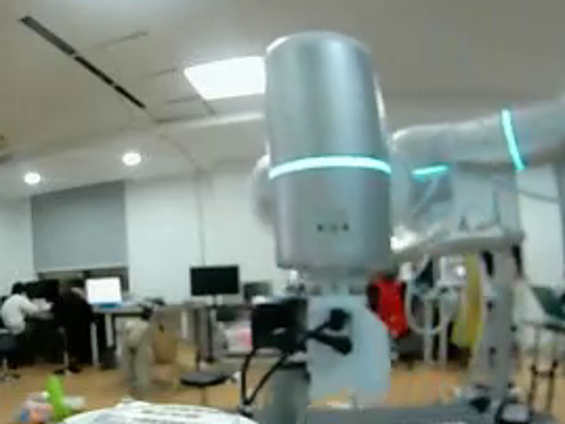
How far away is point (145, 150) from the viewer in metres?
4.680

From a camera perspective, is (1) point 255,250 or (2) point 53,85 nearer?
(2) point 53,85

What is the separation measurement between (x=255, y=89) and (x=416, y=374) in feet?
9.813

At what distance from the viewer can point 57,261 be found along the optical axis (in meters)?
5.225

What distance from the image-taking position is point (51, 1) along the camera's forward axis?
207.2cm

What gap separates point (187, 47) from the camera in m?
2.941

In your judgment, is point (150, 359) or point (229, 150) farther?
point (229, 150)

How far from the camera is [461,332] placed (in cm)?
423.0

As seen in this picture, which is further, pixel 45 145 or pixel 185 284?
pixel 185 284

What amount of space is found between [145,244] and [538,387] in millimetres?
4535

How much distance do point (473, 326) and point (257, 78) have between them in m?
3.080

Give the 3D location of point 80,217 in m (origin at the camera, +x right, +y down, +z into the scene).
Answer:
(-2.568, 0.023, 5.317)

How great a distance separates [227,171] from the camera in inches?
215.08

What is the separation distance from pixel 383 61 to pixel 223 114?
1.602 metres

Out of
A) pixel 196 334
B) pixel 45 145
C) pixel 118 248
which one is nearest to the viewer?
pixel 45 145

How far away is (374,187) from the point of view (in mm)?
326

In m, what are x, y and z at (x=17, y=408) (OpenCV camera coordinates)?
(-2.187, 1.642, 2.998)

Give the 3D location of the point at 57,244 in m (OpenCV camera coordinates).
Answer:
(-2.900, 0.373, 5.258)

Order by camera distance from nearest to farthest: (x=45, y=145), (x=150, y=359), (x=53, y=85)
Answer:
(x=53, y=85)
(x=150, y=359)
(x=45, y=145)

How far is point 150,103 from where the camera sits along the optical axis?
12.330 ft

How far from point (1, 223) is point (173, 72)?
3.655 m

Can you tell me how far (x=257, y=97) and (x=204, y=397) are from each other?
2674 mm

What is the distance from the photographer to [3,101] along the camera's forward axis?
120.06 inches
